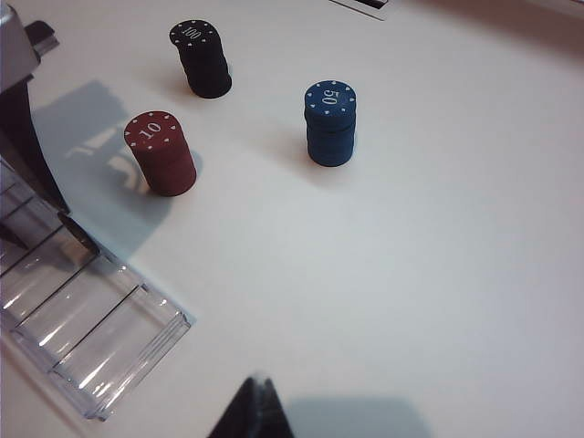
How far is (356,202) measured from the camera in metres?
0.326

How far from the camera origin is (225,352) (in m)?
0.265

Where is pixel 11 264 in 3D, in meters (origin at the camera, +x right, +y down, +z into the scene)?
(-0.208, 0.034, 0.302)

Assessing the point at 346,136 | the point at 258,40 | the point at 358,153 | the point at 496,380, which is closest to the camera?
the point at 496,380

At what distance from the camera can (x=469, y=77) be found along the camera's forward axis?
40.1cm

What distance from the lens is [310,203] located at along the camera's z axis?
32.6 centimetres

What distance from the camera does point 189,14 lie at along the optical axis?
468 millimetres

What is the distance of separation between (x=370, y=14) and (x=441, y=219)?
0.885 feet

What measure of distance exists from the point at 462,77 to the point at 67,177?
1.207 feet

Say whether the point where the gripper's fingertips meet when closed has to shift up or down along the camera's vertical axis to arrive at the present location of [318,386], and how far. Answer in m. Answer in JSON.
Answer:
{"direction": "down", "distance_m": 0.065}

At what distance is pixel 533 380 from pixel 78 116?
16.40 inches

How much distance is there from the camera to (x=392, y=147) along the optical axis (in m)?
0.355

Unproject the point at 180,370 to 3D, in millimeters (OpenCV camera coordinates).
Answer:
(-73, 95, 260)

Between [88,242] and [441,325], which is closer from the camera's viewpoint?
[441,325]

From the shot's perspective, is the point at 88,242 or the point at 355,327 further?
the point at 88,242

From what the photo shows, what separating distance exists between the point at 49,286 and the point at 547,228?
361 mm

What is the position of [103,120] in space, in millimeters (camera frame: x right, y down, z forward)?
(-177, -88, 381)

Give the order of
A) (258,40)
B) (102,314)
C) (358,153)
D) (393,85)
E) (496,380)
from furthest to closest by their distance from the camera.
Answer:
1. (258,40)
2. (393,85)
3. (358,153)
4. (102,314)
5. (496,380)

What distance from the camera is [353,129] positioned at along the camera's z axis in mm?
328

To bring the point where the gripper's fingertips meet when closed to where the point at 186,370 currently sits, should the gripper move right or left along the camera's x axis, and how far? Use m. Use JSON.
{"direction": "left", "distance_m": 0.060}

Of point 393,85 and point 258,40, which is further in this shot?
point 258,40

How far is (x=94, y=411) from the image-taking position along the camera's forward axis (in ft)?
0.812

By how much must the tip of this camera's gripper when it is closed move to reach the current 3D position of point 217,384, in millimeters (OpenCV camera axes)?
(-40, 65, 159)

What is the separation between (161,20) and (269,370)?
39.7 centimetres

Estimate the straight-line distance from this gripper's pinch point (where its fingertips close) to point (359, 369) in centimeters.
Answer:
17.8

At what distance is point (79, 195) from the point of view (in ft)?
1.100

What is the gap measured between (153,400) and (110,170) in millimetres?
192
